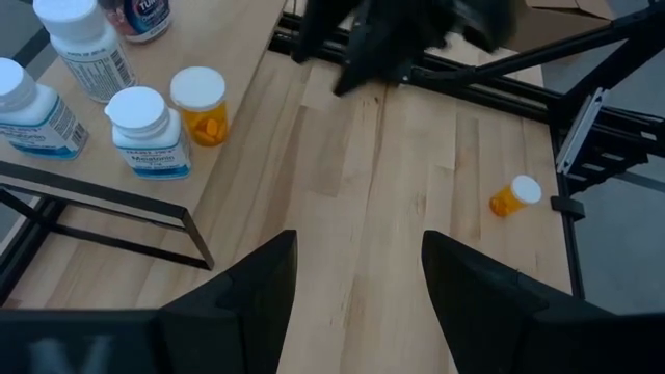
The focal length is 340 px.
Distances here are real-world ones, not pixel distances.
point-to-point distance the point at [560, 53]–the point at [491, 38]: 44.4 cm.
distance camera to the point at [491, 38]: 19.0 cm.
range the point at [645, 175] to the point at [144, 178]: 249.3 cm.
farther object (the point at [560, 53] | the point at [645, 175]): The point at [645, 175].
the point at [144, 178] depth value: 30.8 cm.
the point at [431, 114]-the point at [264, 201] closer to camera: The point at [264, 201].
